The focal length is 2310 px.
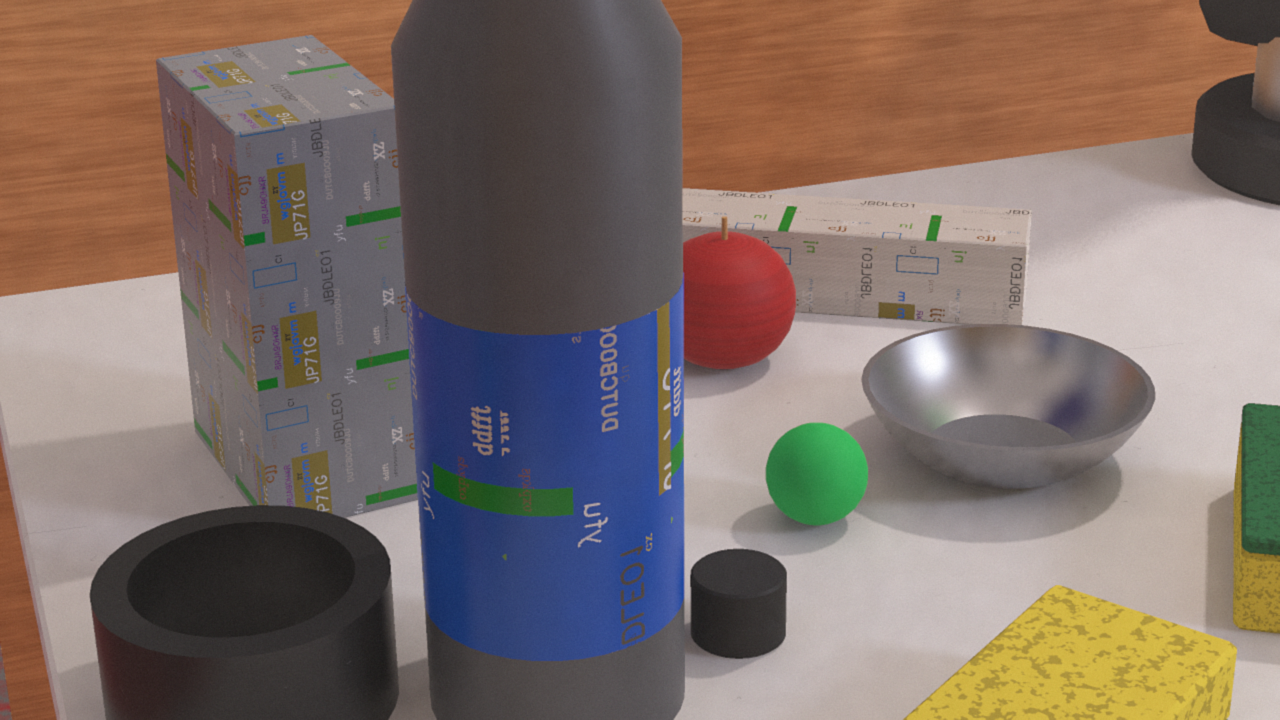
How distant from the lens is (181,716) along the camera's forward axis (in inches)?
29.24

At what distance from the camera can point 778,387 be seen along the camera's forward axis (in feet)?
3.321

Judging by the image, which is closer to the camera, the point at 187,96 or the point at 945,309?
the point at 187,96

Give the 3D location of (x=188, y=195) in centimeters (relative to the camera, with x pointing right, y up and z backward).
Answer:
(-17.7, 6.4, -90.6)

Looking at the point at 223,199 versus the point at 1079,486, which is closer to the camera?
the point at 223,199

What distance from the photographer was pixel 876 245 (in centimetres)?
106.1

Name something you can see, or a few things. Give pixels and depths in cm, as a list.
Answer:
- box (292, 273): 85.9 cm
- bowl (1007, 402): 97.9 cm

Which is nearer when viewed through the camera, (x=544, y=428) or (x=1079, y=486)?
(x=544, y=428)

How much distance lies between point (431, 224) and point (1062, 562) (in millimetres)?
309

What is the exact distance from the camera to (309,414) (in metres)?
0.885

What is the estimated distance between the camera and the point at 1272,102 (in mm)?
1213

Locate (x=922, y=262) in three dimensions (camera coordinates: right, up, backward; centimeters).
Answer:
(13.0, 4.5, -106.0)

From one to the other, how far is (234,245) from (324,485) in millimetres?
104

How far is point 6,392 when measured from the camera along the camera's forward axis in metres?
1.017

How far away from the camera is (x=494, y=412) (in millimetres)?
706

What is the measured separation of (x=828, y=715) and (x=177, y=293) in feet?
1.522

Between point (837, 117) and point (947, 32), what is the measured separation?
3.50 inches

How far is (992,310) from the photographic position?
3.489 feet
